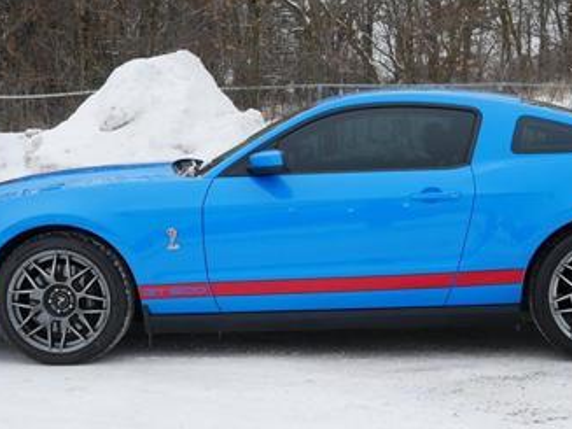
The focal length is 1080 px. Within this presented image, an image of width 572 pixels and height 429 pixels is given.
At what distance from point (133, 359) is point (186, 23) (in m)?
22.6

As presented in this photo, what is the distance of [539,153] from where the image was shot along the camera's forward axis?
567 centimetres

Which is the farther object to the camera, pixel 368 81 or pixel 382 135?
pixel 368 81

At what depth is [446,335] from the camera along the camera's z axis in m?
6.25

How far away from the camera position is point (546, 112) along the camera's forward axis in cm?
576

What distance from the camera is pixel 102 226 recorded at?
5.65 meters

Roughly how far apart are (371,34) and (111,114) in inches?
467

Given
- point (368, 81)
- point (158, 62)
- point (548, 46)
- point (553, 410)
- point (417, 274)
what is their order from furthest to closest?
point (548, 46) → point (368, 81) → point (158, 62) → point (417, 274) → point (553, 410)

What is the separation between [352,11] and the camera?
26.6 meters

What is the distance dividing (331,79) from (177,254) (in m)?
18.8

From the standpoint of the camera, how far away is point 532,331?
6306 mm

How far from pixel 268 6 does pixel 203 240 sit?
21.6 m

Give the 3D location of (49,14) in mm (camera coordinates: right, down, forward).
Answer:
(-6101, -5174, 28573)

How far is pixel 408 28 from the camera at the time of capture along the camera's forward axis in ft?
87.8

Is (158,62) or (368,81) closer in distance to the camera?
(158,62)

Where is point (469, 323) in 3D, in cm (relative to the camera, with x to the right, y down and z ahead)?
(97, 57, 564)

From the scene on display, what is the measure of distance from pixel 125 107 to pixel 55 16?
13115mm

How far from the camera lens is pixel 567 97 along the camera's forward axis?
65.4 ft

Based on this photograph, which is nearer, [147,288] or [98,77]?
[147,288]

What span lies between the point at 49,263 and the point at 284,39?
2112 cm

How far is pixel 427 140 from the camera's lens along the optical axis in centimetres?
572

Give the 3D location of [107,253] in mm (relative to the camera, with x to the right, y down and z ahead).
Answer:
(-923, 200, 5693)

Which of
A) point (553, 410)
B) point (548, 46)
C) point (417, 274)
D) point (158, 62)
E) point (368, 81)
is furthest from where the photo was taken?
point (548, 46)
